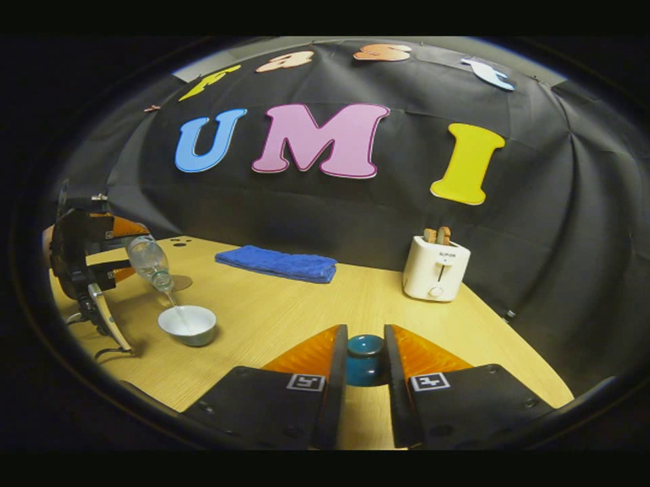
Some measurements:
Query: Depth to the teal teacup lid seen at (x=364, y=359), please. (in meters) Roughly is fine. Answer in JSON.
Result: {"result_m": 0.11}
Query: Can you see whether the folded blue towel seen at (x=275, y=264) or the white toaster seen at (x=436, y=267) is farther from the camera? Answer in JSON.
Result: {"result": "folded blue towel"}
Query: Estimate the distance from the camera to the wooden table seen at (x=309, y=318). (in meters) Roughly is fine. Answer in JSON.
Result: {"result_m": 0.32}
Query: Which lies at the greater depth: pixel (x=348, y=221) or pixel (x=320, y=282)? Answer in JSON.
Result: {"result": "pixel (x=348, y=221)"}
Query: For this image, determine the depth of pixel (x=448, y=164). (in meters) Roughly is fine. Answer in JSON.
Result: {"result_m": 0.44}
